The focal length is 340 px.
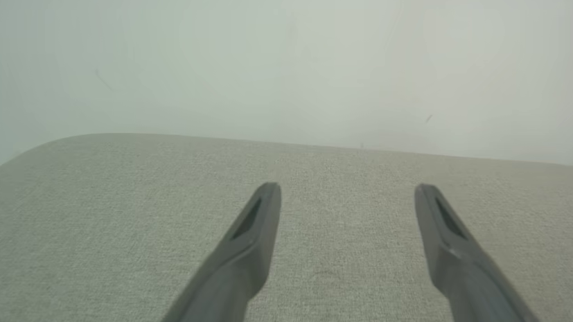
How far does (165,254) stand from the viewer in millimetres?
263

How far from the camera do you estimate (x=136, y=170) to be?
37.7cm

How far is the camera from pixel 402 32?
55.9 cm

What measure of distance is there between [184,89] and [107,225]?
37.9cm

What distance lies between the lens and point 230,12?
570 mm

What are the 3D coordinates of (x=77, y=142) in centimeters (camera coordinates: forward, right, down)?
(46.5, -26.6, -2.3)

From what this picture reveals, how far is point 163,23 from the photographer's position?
585 mm

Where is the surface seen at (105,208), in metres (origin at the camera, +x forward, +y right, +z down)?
(0.316, -0.159, 0.043)

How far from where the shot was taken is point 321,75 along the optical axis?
0.60 metres

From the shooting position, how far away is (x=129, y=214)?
30.7 centimetres

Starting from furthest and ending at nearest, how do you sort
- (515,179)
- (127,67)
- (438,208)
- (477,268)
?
(127,67), (515,179), (438,208), (477,268)

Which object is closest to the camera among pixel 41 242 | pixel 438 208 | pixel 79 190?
pixel 438 208

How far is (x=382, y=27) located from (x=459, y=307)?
22.31 inches

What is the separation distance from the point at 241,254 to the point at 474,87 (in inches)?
25.17

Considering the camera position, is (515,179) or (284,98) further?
(284,98)

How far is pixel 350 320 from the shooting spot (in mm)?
207

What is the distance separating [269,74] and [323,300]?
461mm

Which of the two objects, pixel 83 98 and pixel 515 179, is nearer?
pixel 515 179

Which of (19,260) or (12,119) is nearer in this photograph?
(19,260)

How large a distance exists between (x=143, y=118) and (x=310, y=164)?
1.299 ft

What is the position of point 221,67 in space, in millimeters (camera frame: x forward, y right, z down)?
(608, -109, -160)

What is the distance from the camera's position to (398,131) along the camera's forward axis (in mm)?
633

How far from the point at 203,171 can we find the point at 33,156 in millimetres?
215
